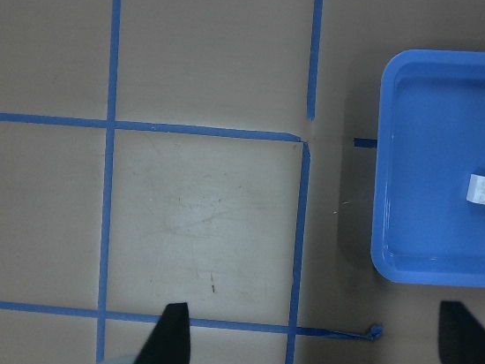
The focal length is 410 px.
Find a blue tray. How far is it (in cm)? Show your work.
Location: (463, 113)
Endpoints: (466, 285), (477, 53)
Size in pixels = √((477 - 466)² + (285 - 53)²) = 232 px
Real size ≈ 26.3 cm
Distance = focal length · real size / size in pixels = 410 · 26.3 / 232 = 46.5 cm
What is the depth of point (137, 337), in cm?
51.7
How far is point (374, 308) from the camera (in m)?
0.507
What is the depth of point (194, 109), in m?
0.496
